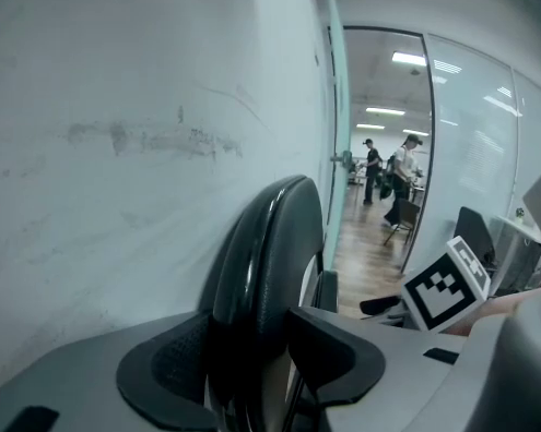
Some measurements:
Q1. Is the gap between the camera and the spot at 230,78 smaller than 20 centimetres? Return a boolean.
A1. true

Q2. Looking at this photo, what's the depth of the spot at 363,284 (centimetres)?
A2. 138.7 centimetres

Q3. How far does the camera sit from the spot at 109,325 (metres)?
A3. 0.037 metres

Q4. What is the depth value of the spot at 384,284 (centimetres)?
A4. 137.2 centimetres

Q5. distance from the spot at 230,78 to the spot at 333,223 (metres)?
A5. 0.787 metres

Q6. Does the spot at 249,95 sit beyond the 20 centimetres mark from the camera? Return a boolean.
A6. false

